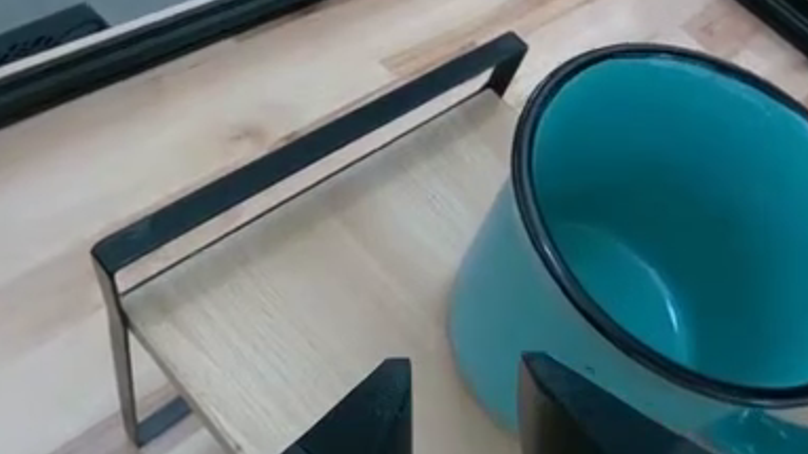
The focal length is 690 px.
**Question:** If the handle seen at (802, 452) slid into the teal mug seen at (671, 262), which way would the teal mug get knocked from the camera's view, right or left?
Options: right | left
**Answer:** left

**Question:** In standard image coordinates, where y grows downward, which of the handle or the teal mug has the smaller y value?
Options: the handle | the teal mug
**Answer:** the teal mug

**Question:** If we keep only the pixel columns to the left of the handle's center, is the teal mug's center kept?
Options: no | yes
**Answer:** yes

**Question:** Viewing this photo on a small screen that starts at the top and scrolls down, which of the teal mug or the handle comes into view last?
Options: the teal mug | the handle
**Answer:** the handle

